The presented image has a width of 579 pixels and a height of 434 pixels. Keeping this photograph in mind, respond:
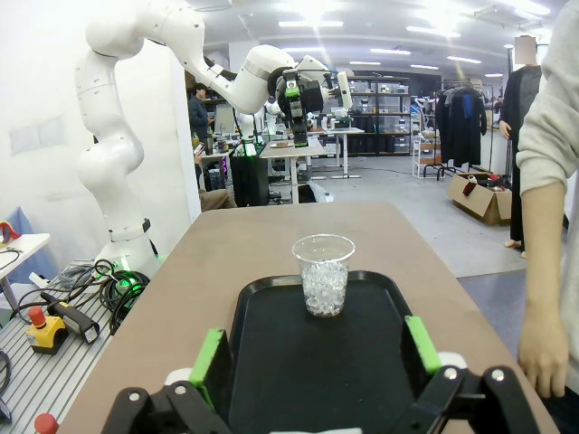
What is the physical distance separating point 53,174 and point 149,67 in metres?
0.993

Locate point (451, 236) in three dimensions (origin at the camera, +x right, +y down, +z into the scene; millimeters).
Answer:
(1530, 80, 2733)

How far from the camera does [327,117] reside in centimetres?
494.0

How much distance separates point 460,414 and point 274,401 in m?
0.274

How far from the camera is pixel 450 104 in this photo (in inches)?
140.82

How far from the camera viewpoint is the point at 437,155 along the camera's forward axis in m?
4.412

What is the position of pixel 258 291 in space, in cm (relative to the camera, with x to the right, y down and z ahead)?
(-4.2, 10.9, 55.1)

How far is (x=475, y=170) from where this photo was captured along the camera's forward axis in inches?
154.35

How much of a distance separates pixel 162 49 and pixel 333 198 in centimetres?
278.1

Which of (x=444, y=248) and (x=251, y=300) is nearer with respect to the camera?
(x=251, y=300)

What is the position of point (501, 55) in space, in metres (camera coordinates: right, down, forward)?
(4.244, -3.345, 4.779)

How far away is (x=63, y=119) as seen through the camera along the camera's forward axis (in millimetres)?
1717

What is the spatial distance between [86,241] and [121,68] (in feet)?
3.940

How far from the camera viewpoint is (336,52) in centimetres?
529.8

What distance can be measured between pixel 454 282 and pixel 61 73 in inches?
90.61

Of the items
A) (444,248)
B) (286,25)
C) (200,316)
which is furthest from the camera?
(286,25)

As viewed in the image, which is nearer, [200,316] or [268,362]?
[268,362]

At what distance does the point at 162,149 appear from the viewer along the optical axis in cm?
179.9

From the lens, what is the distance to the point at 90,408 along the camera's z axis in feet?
1.046

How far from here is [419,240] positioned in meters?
0.677

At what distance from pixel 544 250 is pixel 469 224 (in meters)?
2.964

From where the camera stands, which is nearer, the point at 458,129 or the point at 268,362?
the point at 268,362

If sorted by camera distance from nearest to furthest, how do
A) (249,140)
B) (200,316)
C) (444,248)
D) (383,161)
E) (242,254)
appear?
(200,316)
(242,254)
(444,248)
(249,140)
(383,161)
